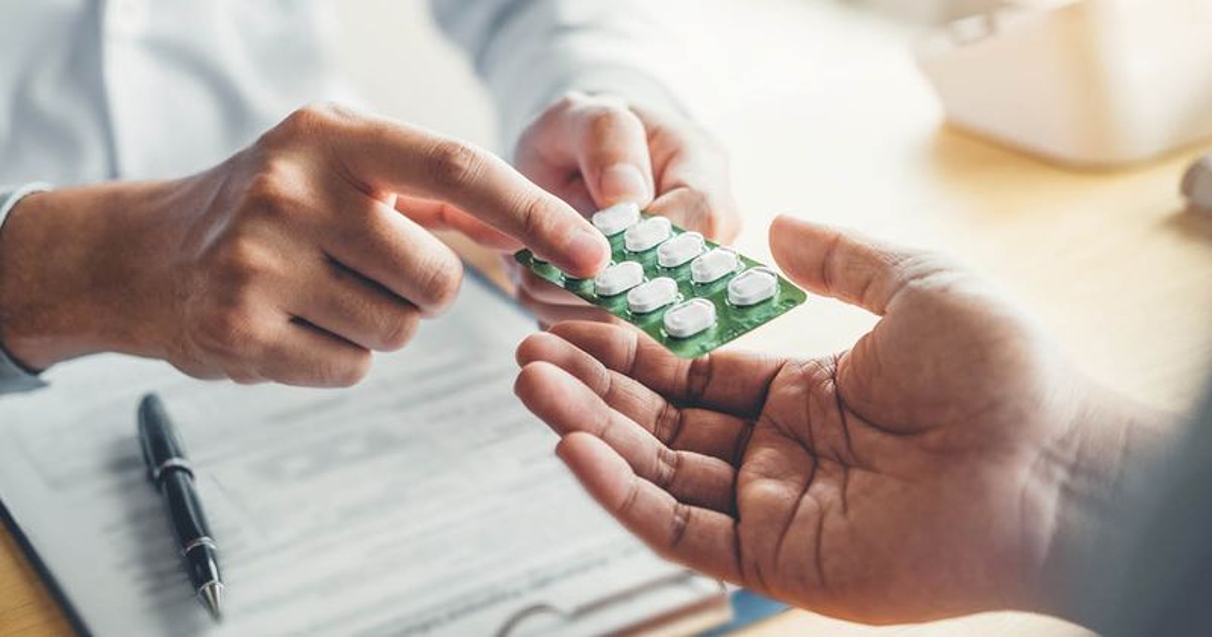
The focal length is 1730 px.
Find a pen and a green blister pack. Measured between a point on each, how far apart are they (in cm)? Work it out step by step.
Pen: pixel (181, 501), depth ≈ 55.3 cm
Green blister pack: pixel (674, 282), depth ≈ 54.4 cm
Gap in the image plane ≈ 17.2 cm
Depth gap = 55.3 - 54.4 = 0.9 cm
Straight-line distance = sqrt(gap in the image plane^2 + depth gap^2) = sqrt(17.2^2 + 0.9^2) = 17.2 cm
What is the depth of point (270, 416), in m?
0.62
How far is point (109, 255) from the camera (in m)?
0.59
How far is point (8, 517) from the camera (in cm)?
55.6
